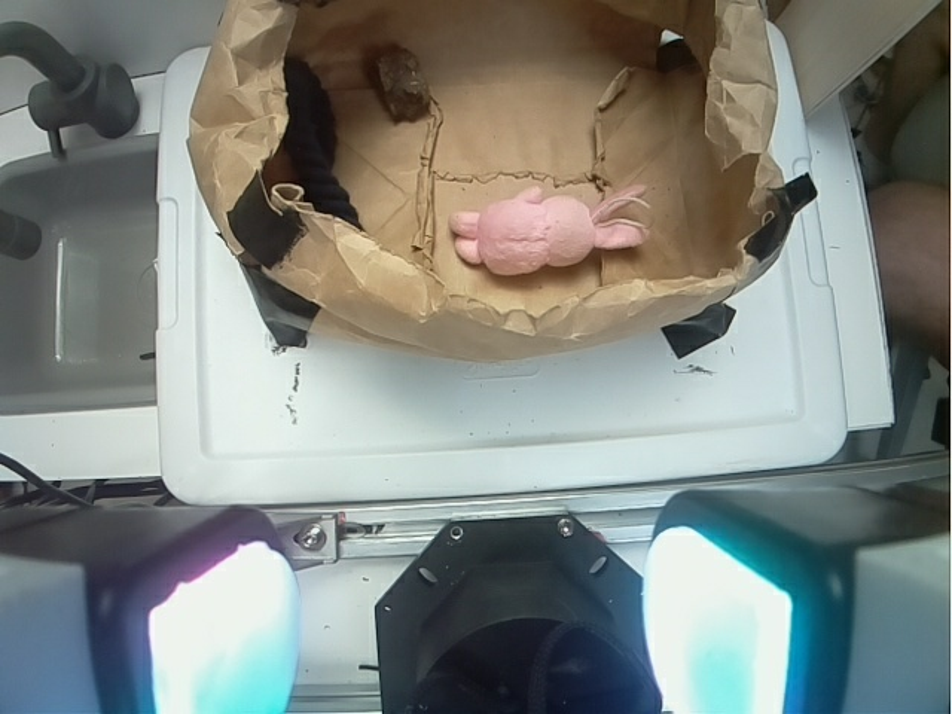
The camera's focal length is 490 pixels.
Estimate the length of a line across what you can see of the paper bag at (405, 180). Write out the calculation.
True size ≈ 23.5 cm
Endpoints: (198, 180), (780, 180)
Size in pixels = 780 - 198 = 582 px
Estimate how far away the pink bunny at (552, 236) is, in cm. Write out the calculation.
True size ≈ 3.6 cm
Endpoints: (546, 199), (558, 265)
Size in pixels = sqrt((558 - 546)^2 + (265 - 199)^2) = 67 px
Depth = focal length * true size / size in pixels = 490 * 3.6 / 67 = 26.3 cm
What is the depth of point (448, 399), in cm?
29.2
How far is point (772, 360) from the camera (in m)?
0.29
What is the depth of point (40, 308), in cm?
36.8
